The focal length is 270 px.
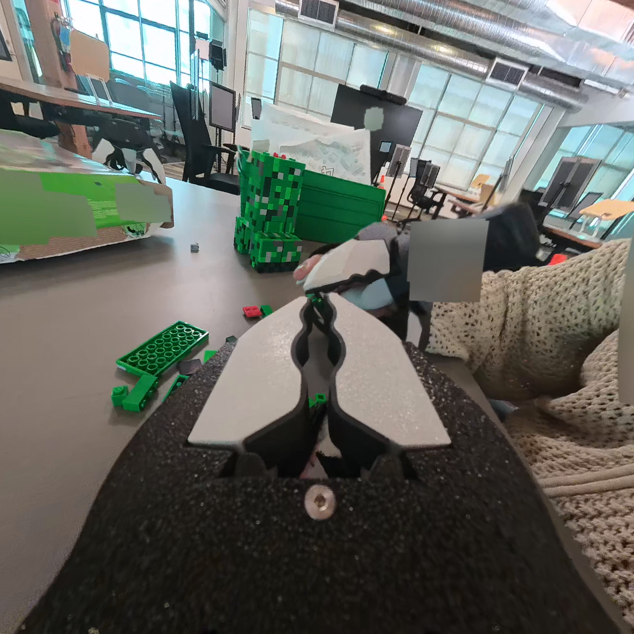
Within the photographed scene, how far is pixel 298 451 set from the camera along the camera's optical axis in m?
0.175

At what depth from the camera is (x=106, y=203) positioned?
0.315 meters

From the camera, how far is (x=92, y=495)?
13.3cm

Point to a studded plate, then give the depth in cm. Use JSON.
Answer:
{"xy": [164, 346], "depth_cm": 21.6}

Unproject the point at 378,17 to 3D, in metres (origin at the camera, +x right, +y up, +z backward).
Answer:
(1.070, 5.234, -4.646)

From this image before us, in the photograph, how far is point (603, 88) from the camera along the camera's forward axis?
14.319 feet

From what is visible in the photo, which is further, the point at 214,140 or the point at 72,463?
the point at 214,140

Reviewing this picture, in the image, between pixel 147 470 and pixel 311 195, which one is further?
pixel 311 195

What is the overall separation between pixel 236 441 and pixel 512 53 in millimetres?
6490

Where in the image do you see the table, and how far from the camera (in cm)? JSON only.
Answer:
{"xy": [86, 308], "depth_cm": 24.1}

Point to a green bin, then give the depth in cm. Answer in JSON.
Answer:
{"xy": [339, 205], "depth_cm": 52.4}

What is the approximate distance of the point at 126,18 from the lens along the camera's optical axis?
164.16 inches

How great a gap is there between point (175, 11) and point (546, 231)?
615.1 cm

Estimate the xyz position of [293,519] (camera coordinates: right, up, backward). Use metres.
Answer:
(-0.004, -0.036, -0.047)

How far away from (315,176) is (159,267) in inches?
12.14

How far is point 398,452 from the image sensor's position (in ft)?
0.204

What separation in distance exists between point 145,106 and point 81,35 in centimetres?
291.8

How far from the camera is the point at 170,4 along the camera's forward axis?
13.585 feet

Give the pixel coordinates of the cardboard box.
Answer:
(68, 205)

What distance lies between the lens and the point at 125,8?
411.7 cm

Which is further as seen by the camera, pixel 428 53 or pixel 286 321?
pixel 428 53
